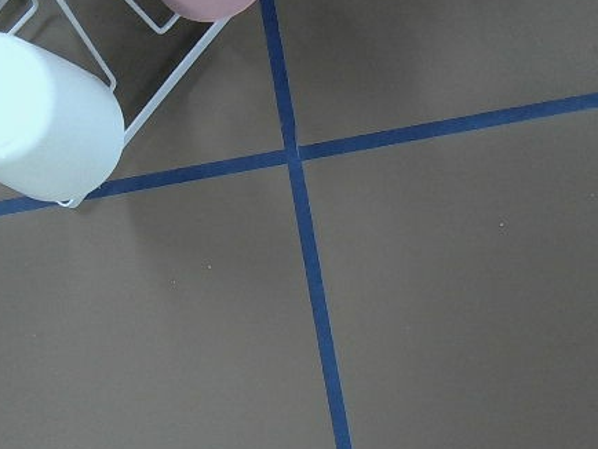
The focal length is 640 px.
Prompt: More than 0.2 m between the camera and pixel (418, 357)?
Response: yep

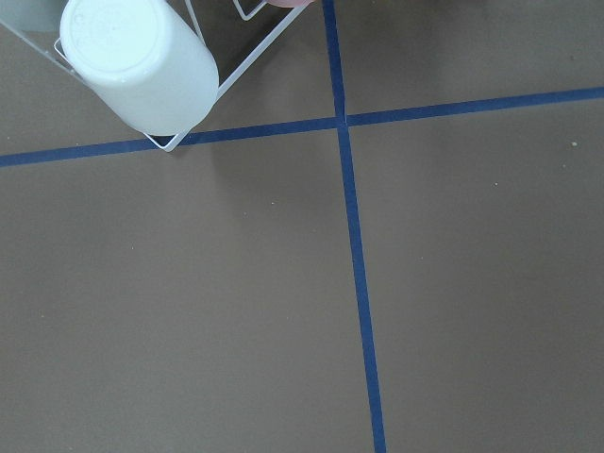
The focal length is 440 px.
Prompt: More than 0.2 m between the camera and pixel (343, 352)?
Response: yep

